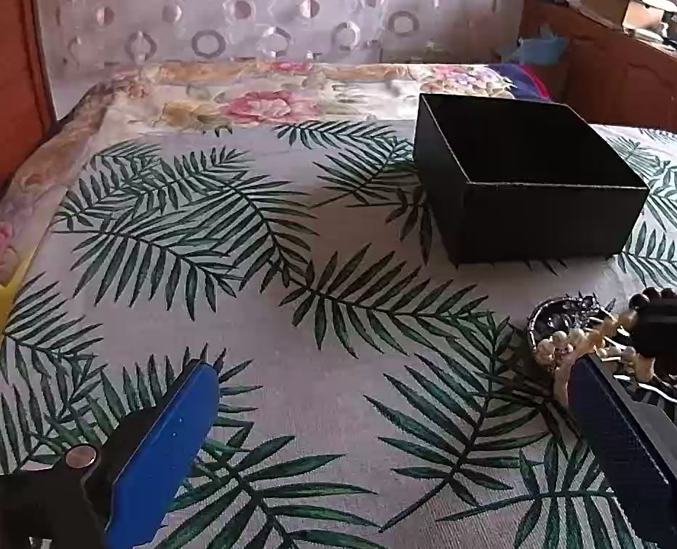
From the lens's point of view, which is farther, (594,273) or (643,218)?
(643,218)

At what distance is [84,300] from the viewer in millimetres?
228

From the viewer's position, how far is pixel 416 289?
24.1 cm

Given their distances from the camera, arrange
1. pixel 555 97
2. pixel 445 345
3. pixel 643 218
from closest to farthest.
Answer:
1. pixel 445 345
2. pixel 643 218
3. pixel 555 97

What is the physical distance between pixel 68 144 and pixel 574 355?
3.408ft

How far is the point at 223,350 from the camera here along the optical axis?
0.209m

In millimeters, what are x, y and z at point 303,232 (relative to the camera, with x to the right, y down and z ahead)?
(-22, -26, 275)

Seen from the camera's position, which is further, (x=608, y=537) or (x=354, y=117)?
(x=354, y=117)

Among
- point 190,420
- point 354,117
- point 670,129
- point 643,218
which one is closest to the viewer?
point 190,420

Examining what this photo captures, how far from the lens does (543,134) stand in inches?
12.50

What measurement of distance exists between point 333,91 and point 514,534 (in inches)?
48.08

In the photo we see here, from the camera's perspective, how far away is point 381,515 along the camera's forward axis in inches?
6.02

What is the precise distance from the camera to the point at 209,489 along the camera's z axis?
15.9cm

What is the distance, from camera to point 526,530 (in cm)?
14.4

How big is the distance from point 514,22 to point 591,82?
0.633 meters

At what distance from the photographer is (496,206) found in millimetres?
225

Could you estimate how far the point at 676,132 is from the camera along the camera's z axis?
3.849 ft

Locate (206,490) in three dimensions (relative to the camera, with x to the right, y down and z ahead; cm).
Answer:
(-5.4, 8.6, 15.8)

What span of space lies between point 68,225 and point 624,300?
0.369 metres

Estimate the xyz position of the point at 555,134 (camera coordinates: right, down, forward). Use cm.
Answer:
(17.3, -11.1, 31.7)

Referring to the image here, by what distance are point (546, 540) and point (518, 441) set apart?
4.7 cm

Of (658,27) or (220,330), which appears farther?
(658,27)

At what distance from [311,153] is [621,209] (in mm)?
233
